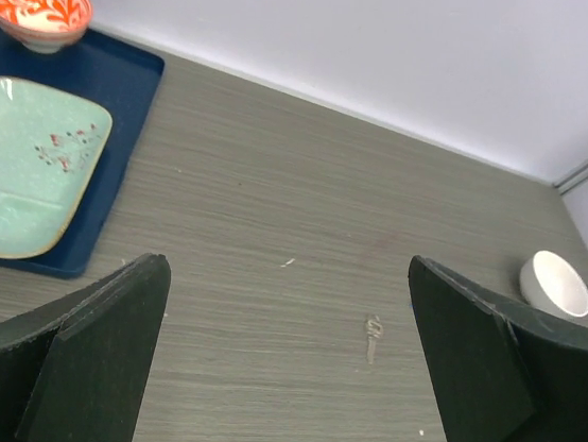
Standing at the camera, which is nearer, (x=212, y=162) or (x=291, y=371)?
(x=291, y=371)

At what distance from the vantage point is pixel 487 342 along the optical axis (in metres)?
0.090

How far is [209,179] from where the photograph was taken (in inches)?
20.63

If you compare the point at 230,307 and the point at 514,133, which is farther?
the point at 514,133

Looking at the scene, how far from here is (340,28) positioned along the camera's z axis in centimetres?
63.6

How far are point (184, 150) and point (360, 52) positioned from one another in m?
0.339

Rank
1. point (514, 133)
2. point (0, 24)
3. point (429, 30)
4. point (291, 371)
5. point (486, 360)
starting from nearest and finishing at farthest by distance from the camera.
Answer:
point (486, 360)
point (291, 371)
point (0, 24)
point (429, 30)
point (514, 133)

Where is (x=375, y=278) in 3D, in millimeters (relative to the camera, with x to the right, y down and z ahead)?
(107, 76, 550)

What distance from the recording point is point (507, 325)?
83 millimetres

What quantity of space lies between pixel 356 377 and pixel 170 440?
203 mm

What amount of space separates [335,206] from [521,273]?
0.324m

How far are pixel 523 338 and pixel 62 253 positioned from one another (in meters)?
0.417

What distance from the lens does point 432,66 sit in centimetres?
69.6

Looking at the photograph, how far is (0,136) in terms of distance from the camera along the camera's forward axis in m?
0.424

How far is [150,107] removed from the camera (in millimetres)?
547

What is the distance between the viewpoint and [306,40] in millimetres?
652

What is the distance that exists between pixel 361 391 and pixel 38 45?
21.82 inches

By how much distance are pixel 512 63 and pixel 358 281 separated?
0.479m

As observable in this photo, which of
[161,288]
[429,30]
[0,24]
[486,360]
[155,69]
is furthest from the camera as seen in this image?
[429,30]

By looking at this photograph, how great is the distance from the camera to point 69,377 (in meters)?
0.085

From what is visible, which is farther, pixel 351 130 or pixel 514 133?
pixel 514 133

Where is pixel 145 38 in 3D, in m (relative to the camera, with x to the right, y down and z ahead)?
(-0.225, -0.277, 0.628)

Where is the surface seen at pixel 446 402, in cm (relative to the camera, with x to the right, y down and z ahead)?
(4.3, 5.1, 11.6)
